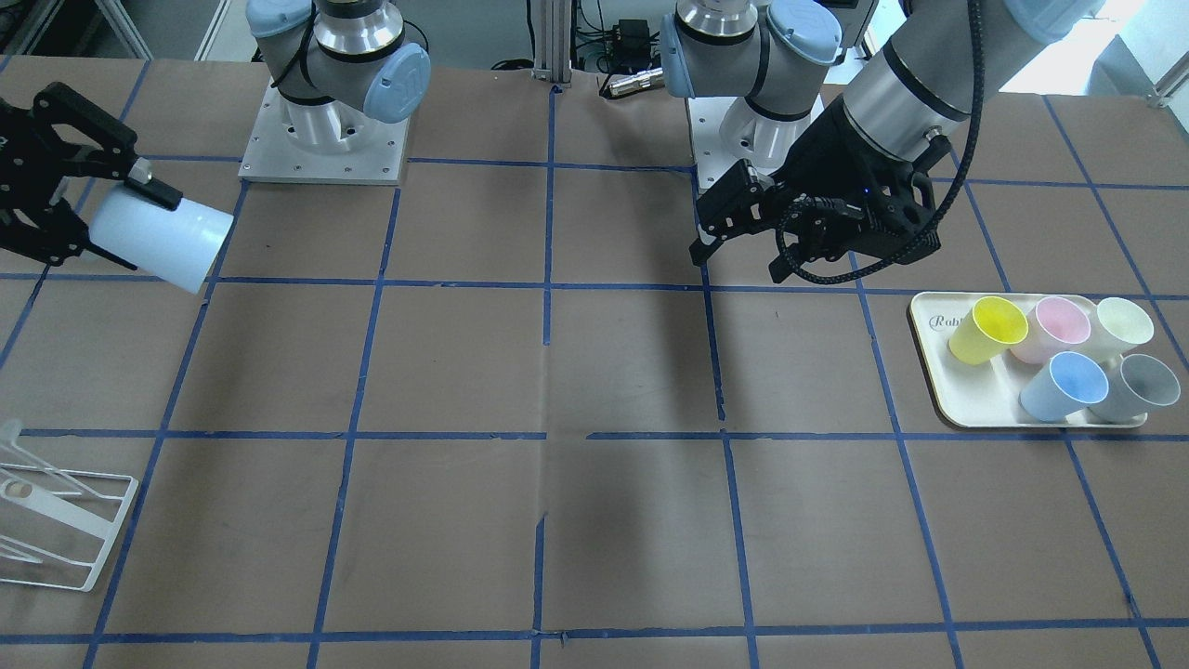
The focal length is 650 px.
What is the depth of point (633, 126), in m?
1.134
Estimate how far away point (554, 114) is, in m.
1.151
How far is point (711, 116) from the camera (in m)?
1.149
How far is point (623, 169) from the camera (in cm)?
109.2
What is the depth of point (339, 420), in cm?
84.7
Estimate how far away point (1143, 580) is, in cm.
79.7
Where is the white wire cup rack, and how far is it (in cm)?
(57, 528), 75.9 cm
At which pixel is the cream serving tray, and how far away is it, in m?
(987, 394), 0.907 m
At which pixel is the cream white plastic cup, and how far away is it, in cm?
(1117, 326), 92.1 cm
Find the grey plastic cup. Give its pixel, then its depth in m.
(1138, 387), 0.875 m
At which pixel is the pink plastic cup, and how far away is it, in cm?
(1054, 324), 92.1 cm
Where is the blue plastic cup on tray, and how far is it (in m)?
(1068, 382), 0.873 m
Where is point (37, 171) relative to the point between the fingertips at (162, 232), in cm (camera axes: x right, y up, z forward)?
-5.2, 3.5, -5.8
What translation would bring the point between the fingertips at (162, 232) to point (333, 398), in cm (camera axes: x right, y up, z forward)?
0.3, -16.5, 33.5
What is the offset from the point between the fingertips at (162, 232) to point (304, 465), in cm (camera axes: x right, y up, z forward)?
-1.4, -24.7, 28.9
